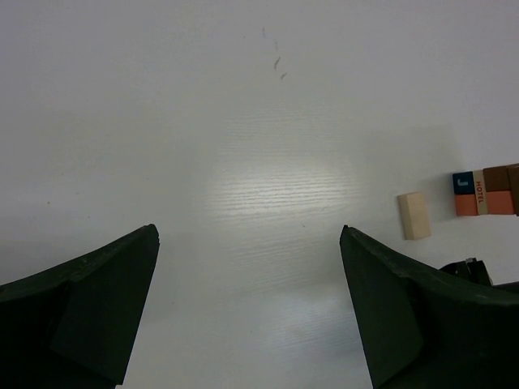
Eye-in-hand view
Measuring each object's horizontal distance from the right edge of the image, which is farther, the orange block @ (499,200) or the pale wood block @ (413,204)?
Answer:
the pale wood block
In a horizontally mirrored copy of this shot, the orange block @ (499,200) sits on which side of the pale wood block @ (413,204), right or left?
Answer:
left
